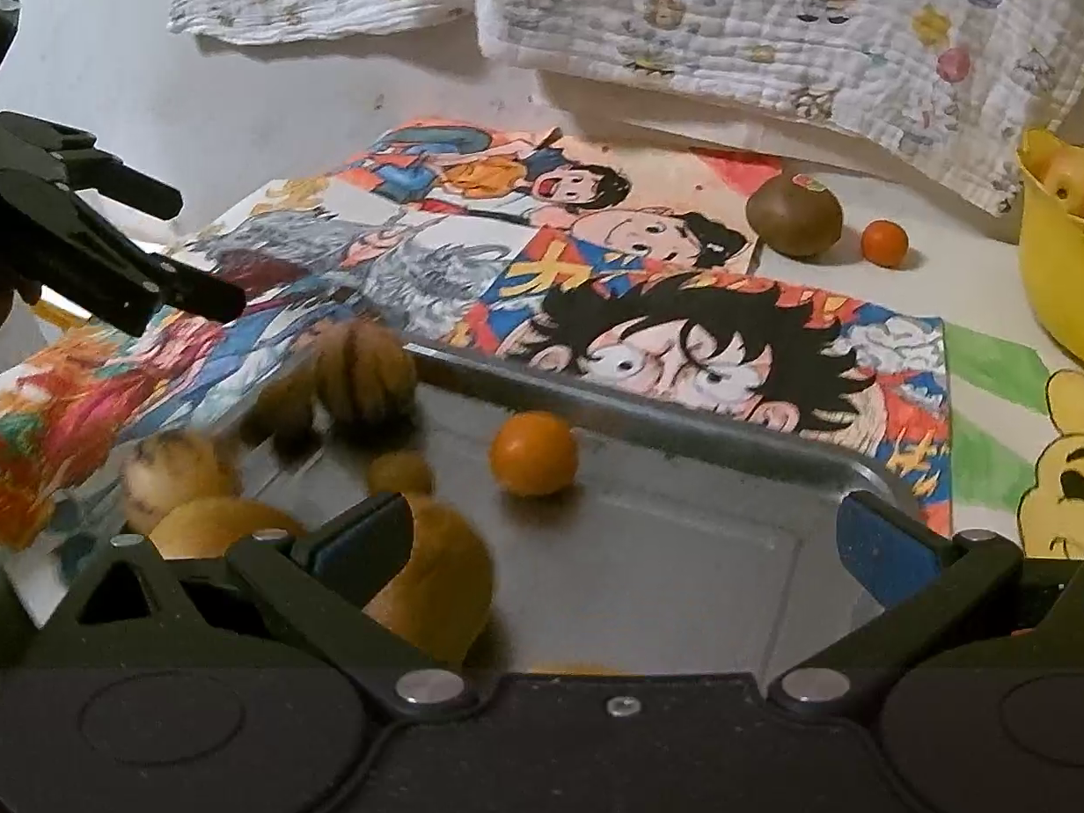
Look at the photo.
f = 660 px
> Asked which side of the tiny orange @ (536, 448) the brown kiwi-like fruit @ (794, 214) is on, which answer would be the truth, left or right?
right
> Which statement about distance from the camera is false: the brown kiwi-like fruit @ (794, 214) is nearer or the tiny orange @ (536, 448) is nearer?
the brown kiwi-like fruit is nearer
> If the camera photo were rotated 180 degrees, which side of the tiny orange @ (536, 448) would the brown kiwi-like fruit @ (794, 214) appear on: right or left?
left
